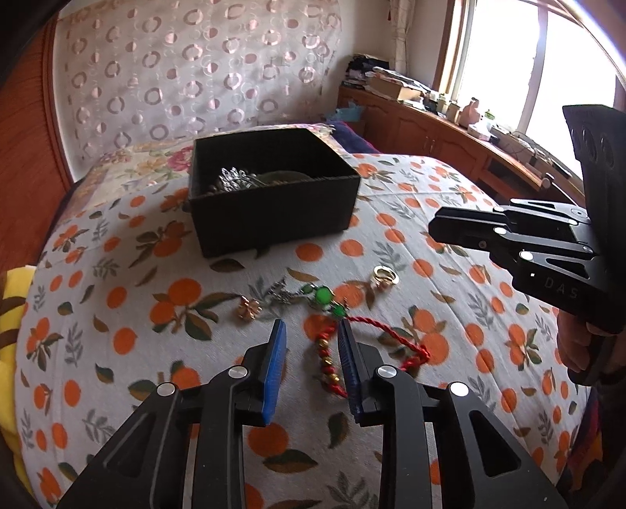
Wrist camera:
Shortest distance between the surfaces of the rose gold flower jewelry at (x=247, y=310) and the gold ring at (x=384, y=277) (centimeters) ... 8.6
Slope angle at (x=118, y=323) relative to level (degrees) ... 0
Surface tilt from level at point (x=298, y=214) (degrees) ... 88
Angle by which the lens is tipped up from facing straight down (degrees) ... 44
